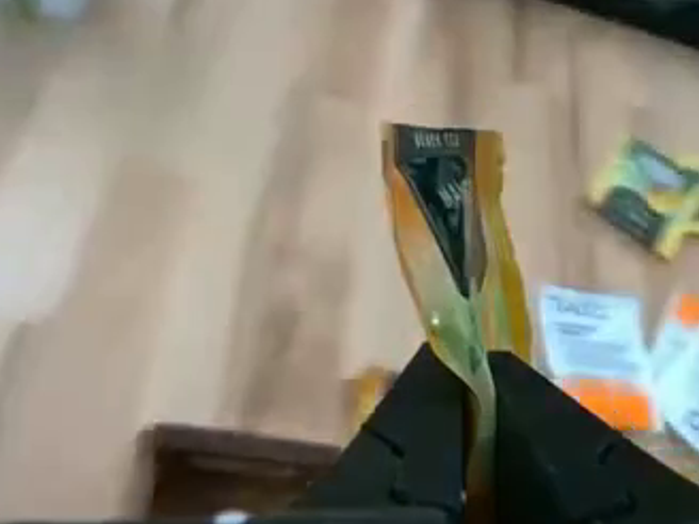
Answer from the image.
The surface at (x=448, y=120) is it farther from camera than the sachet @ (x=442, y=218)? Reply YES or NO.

YES

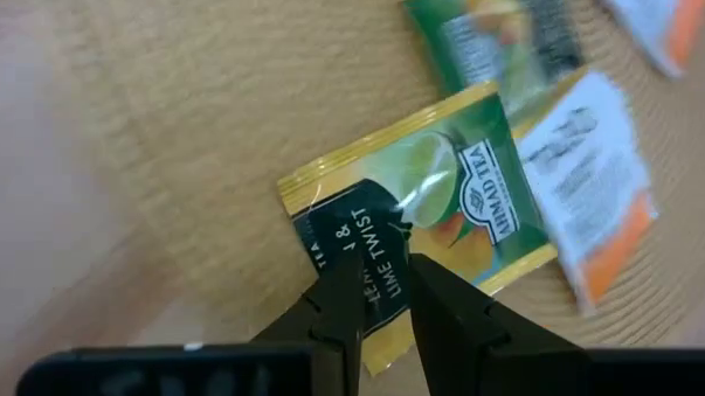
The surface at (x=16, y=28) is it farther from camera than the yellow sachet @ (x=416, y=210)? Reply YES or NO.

NO

